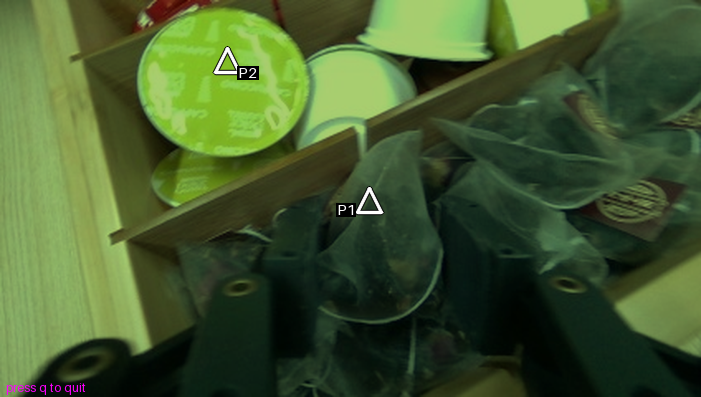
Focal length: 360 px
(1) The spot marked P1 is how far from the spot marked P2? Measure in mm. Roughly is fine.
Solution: ~67 mm
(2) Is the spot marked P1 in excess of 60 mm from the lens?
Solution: Yes.
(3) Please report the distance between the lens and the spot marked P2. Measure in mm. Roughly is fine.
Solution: About 117 mm.
